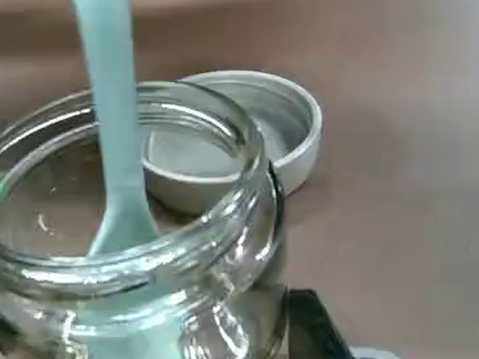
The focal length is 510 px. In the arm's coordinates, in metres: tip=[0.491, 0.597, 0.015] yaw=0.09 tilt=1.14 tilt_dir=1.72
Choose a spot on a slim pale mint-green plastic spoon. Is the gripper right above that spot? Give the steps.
Slim pale mint-green plastic spoon: pixel (101, 20)
Going straight down, the gripper lands at: (143, 295)
Gap right in the picture ≈ 0.006 m (as if seen from straight overhead; perspective puts the point's pixel left of the landing spot)
Gap up in the picture ≈ -0.003 m
Picture right, in the arm's axes = (cos(yaw), sin(yaw)) = (cos(0.09), sin(0.09)) = (0.996, 0.090)
Picture up, in the arm's axes = (-sin(yaw), cos(yaw)) = (-0.090, 0.996)
Move = gap right × picture right + gap up × picture up = 0.006 × (0.996, 0.090) + (-0.003) × (-0.090, 0.996) = (0.006, -0.002) m
Goal = tip + move = (0.491, 0.597) + (0.006, -0.002) = (0.497, 0.595) m
Distance to move = √(0.006² + (-0.002)²) = 0.006 m
Lined up (within 0.02 m)? 0.006 < 0.02, so yes
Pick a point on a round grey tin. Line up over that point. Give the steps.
Round grey tin: pixel (302, 144)
Going straight down, the gripper lands at: (143, 295)
Gap right in the picture ≈ 0.060 m
Gap up in the picture ≈ 0.058 m
Picture right, in the arm's axes = (cos(yaw), sin(yaw)) = (cos(0.09), sin(0.09)) = (0.996, 0.090)
Picture up, in the arm's axes = (-sin(yaw), cos(yaw)) = (-0.090, 0.996)
Move = gap right × picture right + gap up × picture up = 0.060 × (0.996, 0.090) + 0.058 × (-0.090, 0.996) = (0.055, 0.063) m
Goal = tip + move = (0.491, 0.597) + (0.055, 0.063) = (0.546, 0.660) m
Distance to move = √(0.055² + 0.063²) = 0.084 m
Already lined up (within 0.02 m)? 0.084 ≥ 0.02, so no
